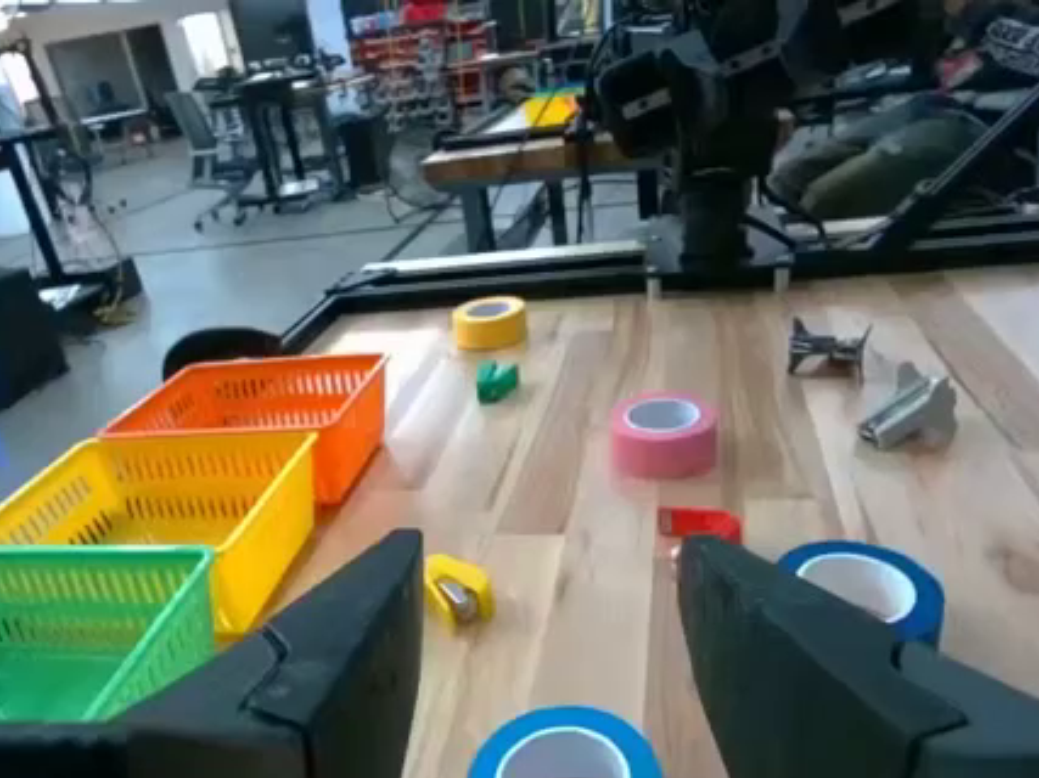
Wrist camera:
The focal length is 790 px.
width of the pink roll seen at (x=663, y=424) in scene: 5.6 centimeters.
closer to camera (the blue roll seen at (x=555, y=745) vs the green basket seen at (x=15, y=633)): The blue roll.
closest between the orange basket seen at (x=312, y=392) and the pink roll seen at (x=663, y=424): The pink roll.
